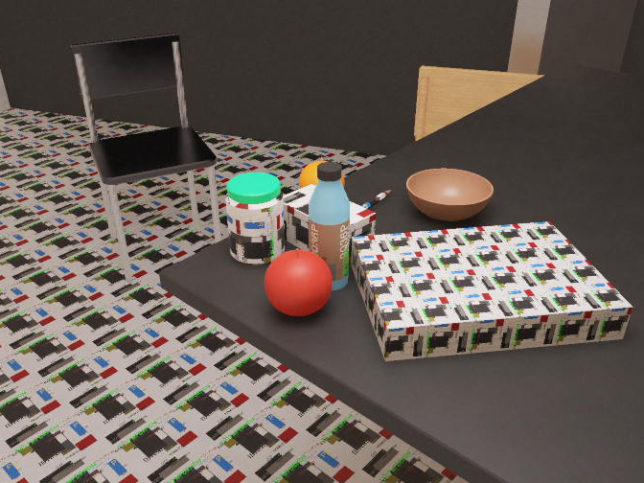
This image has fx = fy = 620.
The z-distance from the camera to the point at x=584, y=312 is 28.0 inches.
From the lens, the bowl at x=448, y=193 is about 40.9 inches away.
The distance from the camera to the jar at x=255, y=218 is 32.6 inches.
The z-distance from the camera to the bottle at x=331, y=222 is 30.3 inches.
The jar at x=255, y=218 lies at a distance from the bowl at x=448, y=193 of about 14.4 inches.
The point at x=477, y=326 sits 27.4 inches from the camera.
